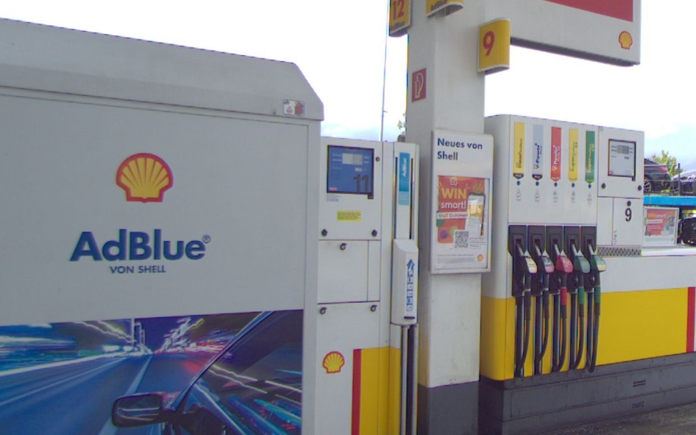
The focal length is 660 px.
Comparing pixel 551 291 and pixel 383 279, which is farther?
pixel 551 291

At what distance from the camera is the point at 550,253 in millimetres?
4404

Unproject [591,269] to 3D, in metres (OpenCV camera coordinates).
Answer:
(1.75, 0.36, 4.57)

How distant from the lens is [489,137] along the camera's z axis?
438cm

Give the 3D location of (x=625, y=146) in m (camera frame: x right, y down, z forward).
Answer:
(2.10, -0.52, 4.77)

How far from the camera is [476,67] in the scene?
4.24 meters

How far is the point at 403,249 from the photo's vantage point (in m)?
3.95

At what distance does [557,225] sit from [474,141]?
86cm

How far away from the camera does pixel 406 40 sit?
4.42 metres

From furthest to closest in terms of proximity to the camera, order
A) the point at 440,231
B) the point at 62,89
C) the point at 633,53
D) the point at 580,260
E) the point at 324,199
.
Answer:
1. the point at 633,53
2. the point at 580,260
3. the point at 440,231
4. the point at 324,199
5. the point at 62,89

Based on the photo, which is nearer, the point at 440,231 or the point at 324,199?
the point at 324,199

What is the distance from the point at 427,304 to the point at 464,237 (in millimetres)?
481

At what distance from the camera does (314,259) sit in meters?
3.86

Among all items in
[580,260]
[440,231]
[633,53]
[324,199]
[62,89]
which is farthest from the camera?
[633,53]

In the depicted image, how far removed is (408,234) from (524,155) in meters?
0.99

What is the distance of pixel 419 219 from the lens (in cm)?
430

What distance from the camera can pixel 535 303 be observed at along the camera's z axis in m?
4.50

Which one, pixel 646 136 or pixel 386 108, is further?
pixel 646 136

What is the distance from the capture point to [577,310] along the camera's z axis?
4.59 meters

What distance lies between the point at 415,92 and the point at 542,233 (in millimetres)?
1261

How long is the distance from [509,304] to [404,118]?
138 centimetres

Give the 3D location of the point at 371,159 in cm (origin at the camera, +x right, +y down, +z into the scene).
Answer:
(15, -33, 398)

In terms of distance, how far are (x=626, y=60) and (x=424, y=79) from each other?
189 cm
